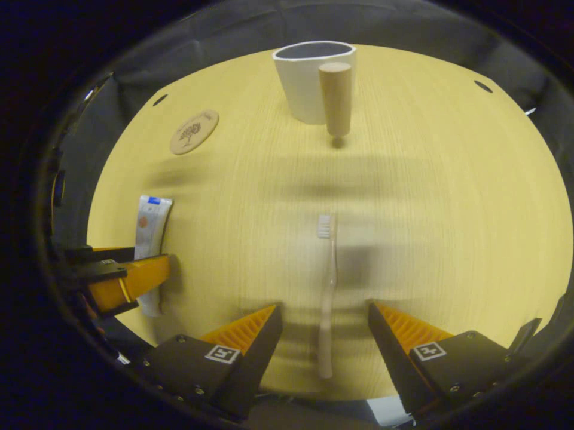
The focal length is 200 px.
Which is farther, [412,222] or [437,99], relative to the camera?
[437,99]

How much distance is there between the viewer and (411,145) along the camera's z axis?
164 millimetres

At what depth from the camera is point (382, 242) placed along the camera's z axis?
14.9 cm

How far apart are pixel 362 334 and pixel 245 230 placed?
0.155 metres

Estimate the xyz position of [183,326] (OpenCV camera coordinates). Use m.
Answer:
(-0.139, 0.151, 0.174)

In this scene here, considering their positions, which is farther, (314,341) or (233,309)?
(233,309)

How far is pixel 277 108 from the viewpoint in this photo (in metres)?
0.221

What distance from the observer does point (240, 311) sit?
164 mm

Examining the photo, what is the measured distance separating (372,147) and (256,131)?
13.8cm

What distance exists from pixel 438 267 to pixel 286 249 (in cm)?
14.2

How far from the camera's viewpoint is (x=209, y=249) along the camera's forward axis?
18.8cm

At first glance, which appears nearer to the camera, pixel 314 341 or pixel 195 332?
pixel 314 341

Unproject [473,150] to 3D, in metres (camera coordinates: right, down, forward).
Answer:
(0.222, -0.097, 0.140)

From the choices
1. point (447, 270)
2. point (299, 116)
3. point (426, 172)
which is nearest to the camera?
point (447, 270)

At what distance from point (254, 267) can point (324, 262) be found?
0.065m

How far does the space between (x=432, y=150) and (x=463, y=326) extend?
0.735ft

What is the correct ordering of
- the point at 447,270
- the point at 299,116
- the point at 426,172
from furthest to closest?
the point at 299,116, the point at 426,172, the point at 447,270

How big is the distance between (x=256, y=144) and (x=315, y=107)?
0.267 ft

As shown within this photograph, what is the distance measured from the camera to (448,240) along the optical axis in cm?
13.0

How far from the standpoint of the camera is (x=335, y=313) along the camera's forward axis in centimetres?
14.3

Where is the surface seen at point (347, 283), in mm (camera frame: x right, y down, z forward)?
(49, 66, 147)

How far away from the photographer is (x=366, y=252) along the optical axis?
15.0 centimetres

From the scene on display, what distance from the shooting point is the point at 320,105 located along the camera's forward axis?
16.5 centimetres
